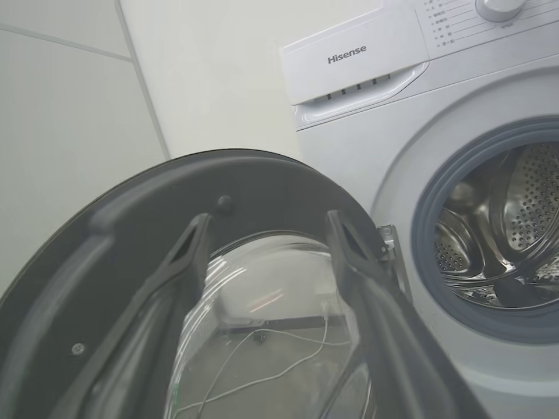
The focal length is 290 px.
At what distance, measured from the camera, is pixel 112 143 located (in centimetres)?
95.1

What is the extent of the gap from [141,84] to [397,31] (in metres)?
1.08

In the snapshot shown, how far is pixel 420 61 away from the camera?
383 mm

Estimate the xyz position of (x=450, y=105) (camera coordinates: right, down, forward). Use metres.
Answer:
(0.234, -0.142, 0.378)

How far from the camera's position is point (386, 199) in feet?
1.45

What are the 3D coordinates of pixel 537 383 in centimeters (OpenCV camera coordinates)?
(40.5, 27.5, 42.5)

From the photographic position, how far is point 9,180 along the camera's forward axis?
0.66 metres

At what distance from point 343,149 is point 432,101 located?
5.40 inches

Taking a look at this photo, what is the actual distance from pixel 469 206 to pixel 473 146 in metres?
0.42

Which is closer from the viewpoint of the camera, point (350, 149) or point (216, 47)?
point (350, 149)

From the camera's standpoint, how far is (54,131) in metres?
0.78

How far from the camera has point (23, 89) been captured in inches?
28.76

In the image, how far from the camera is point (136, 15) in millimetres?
1097

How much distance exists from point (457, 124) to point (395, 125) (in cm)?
8.5

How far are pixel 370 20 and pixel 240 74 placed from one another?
2.374 ft

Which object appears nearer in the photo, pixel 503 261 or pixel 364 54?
pixel 364 54

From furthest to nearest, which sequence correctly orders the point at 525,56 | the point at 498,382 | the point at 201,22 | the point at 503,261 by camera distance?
the point at 201,22
the point at 503,261
the point at 498,382
the point at 525,56

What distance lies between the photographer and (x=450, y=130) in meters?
0.39

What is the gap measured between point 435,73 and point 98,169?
36.64 inches

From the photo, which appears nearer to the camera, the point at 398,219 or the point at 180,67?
the point at 398,219

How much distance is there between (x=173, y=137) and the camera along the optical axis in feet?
3.88

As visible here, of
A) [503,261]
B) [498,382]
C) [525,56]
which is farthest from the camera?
[503,261]

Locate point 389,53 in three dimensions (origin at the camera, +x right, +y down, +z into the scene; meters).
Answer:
(0.157, -0.224, 0.397)
